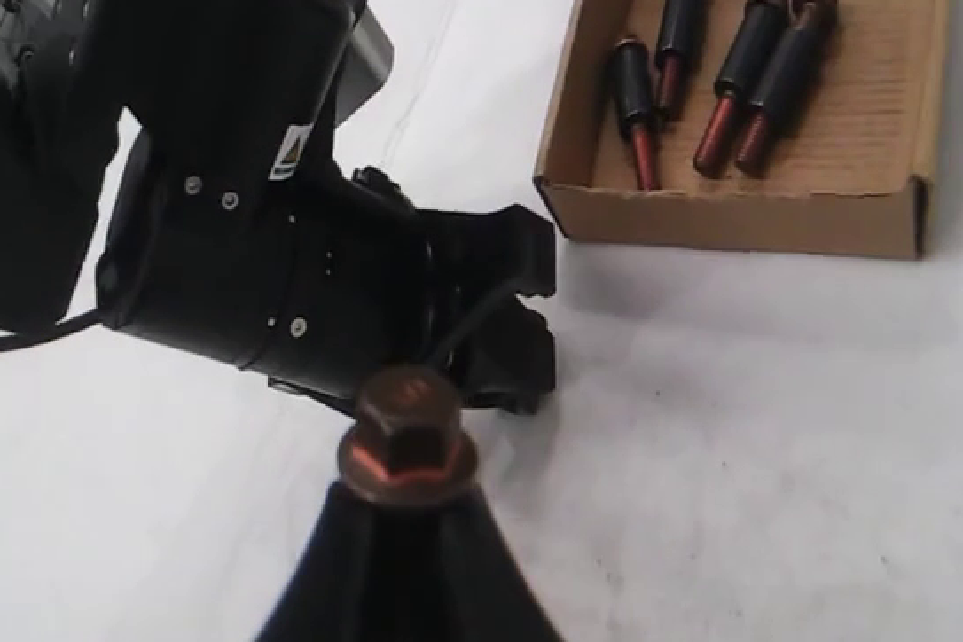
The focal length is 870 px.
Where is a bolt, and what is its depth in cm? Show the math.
Location: (793, 66)
Edge pixels: (767, 69), (808, 86)
Size in the image = sqrt((808 - 767)^2 + (86 - 69)^2) = 44 px
Actual size: about 1.7 cm
Depth = focal length * actual size / size in the image = 870 * 1.7 / 44 = 33.6 cm
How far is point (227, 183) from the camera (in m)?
0.230
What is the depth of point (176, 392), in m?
0.452
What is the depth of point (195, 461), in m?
0.427
